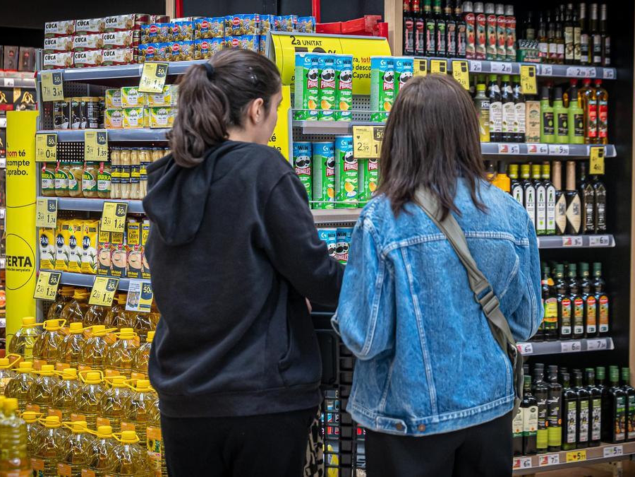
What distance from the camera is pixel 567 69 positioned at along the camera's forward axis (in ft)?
17.1

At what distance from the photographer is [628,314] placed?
5.38 metres

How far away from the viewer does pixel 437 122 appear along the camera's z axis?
221 centimetres

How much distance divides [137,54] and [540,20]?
2384mm

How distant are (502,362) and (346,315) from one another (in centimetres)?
41

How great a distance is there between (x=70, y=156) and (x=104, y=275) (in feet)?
2.07

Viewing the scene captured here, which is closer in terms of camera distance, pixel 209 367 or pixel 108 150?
pixel 209 367

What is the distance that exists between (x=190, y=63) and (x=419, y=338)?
2.42 meters

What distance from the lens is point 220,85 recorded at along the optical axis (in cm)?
228

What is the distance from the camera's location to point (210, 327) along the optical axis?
2223mm

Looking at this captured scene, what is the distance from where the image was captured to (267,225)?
2234 mm

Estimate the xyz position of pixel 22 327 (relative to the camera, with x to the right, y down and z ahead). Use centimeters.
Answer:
(-148, 45, 467)

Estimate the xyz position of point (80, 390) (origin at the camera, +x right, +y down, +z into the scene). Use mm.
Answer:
(-983, 628, 3848)

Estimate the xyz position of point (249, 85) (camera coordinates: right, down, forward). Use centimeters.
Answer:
(-17, -38, 229)

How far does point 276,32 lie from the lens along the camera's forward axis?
4.14 metres

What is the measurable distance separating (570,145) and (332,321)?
11.1 ft

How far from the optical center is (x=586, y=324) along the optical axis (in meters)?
5.41

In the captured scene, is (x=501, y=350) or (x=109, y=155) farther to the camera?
(x=109, y=155)

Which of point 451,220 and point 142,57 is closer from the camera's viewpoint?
point 451,220

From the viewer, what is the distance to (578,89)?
18.0 feet

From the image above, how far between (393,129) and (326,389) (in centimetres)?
76
